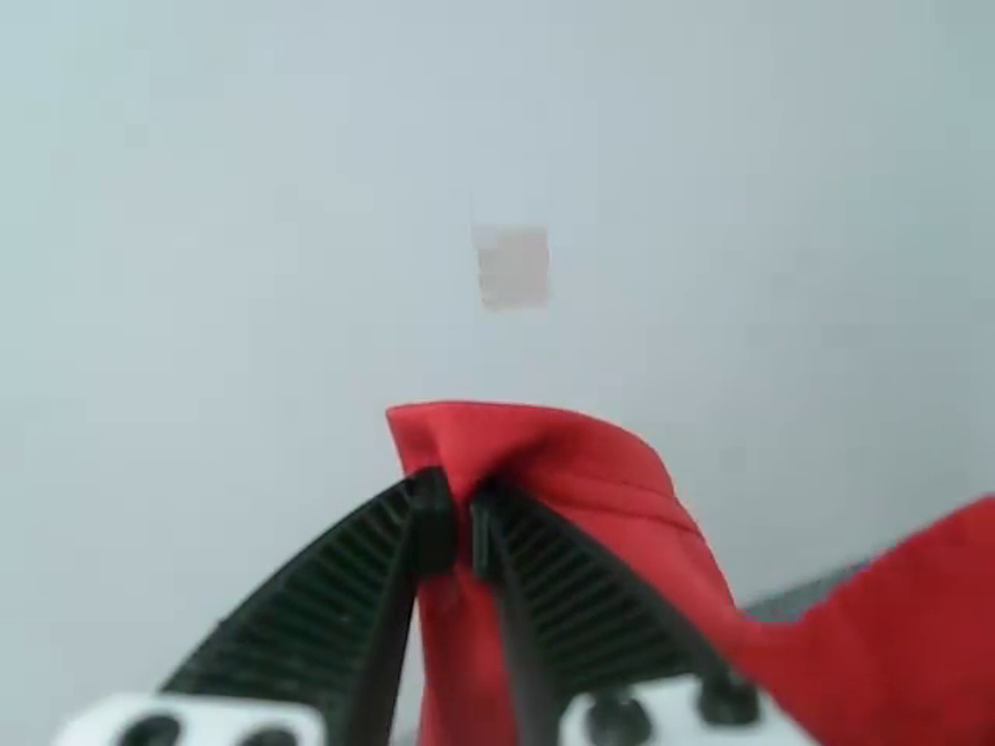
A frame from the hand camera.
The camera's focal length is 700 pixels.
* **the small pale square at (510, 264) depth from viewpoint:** 583mm
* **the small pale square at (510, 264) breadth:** 62mm
